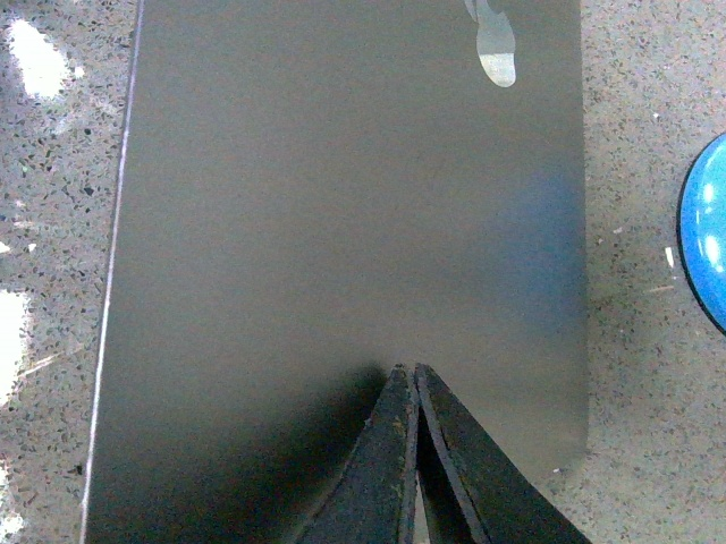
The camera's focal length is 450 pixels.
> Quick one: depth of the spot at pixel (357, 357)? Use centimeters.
9.8 cm
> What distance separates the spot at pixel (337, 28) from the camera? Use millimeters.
96 mm
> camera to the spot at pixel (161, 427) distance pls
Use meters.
0.070 m
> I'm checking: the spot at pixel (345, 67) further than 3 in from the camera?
Yes
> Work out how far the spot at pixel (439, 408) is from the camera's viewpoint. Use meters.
0.082 m
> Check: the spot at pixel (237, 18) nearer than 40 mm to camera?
No
